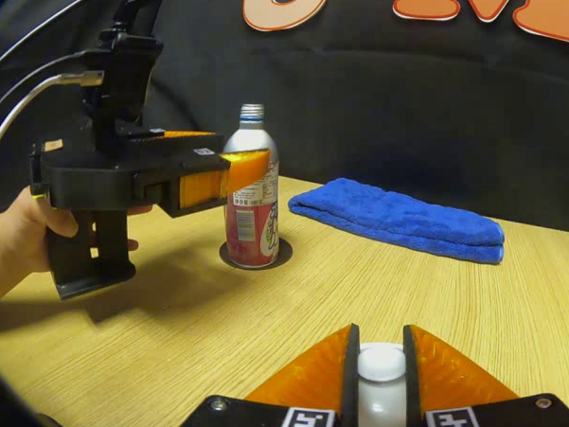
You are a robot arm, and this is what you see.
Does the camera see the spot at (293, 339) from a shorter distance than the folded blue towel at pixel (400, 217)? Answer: Yes
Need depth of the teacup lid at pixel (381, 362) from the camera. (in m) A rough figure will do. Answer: It's 0.11 m away.
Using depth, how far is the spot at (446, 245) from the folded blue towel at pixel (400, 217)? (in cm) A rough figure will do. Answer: It's about 10 cm.
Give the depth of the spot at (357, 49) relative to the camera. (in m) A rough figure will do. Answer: Depth: 0.46 m.
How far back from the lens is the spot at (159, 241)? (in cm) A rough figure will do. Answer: 41 cm.
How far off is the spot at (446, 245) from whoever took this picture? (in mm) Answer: Maybe 368 mm.
